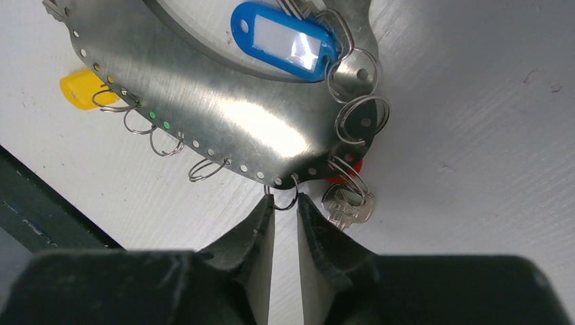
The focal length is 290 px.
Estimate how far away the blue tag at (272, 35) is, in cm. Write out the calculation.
Real size ≈ 4.9 cm
Edge pixels: (231, 17), (333, 62)
Size in the image = √((333 - 231)² + (62 - 17)²) = 111 px
Depth = focal length × real size / size in the image = 290 × 4.9 / 111 = 12.8 cm
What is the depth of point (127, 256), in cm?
3.3
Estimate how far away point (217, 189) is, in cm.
17.9
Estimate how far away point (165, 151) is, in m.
0.18
